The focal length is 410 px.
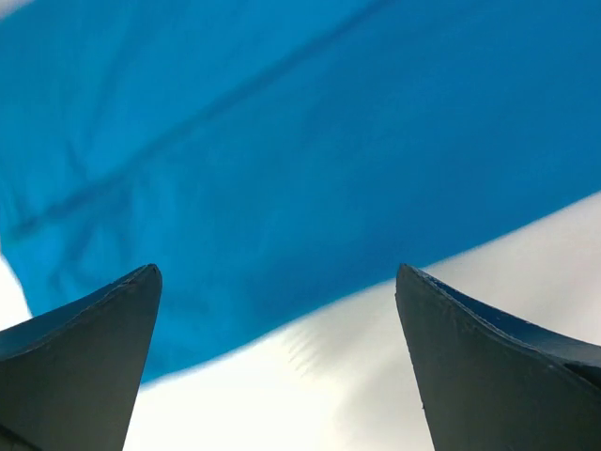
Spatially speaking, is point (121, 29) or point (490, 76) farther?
point (121, 29)

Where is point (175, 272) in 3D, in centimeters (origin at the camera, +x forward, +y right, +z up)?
(22.3, -7.0, -2.6)

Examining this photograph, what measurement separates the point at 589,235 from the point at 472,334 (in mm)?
146

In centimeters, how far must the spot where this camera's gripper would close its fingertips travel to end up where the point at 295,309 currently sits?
7.2

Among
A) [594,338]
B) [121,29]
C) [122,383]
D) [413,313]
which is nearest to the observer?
[122,383]

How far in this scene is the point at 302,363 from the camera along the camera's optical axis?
0.710ft

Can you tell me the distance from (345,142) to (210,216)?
0.267 feet

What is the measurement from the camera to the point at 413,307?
0.434ft

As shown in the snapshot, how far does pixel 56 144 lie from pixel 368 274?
193mm

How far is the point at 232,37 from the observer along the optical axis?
214 mm

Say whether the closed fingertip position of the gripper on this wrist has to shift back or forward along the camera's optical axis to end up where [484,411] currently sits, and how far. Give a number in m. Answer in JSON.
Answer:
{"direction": "back", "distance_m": 0.062}

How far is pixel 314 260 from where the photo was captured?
213 millimetres

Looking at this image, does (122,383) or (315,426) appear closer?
(122,383)

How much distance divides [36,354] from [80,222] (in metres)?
0.178

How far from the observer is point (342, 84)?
20.8cm

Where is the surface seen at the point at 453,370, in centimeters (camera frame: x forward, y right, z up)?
(10.2, 3.8, -3.6)

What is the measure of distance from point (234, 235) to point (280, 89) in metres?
0.081

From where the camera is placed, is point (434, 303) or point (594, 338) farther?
point (594, 338)

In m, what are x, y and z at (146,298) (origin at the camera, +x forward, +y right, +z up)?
(0.131, -0.051, -0.024)

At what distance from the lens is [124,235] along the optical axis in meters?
0.226

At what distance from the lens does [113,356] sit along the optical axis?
104 millimetres

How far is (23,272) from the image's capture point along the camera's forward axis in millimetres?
236

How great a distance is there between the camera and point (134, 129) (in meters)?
0.223

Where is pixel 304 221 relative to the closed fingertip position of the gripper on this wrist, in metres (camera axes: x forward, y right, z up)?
(0.063, 0.011, 0.020)

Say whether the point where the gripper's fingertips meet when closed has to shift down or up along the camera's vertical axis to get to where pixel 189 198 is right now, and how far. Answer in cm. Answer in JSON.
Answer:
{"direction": "up", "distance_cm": 3.2}

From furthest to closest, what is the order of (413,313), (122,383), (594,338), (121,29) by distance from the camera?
(121,29) → (594,338) → (413,313) → (122,383)

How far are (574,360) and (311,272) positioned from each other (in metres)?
0.153
